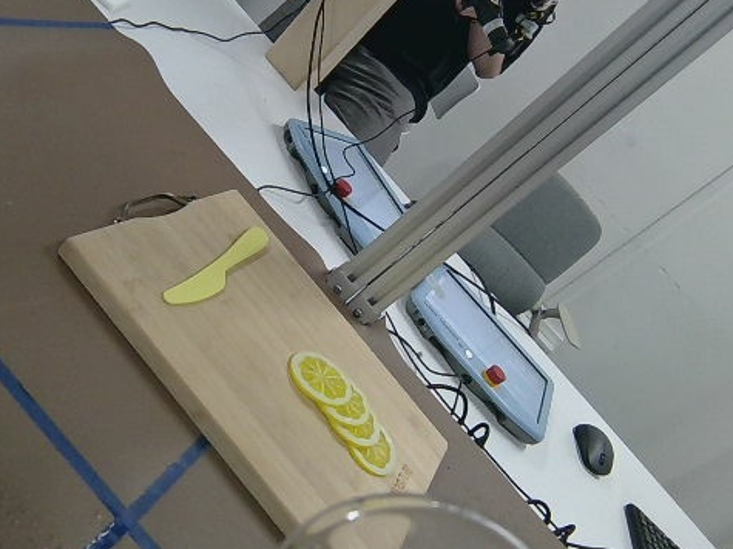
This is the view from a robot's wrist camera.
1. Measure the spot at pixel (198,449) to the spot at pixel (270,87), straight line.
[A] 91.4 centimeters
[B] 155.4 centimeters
[A]
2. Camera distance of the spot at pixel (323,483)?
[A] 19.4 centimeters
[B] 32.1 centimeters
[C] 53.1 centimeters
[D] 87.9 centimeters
[C]
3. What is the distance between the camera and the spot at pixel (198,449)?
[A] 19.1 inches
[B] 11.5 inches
[A]
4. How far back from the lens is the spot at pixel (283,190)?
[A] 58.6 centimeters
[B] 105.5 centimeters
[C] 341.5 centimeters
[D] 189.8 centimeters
[B]
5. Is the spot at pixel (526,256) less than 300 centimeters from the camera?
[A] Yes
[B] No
[A]
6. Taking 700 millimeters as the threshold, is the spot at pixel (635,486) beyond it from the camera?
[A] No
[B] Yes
[B]
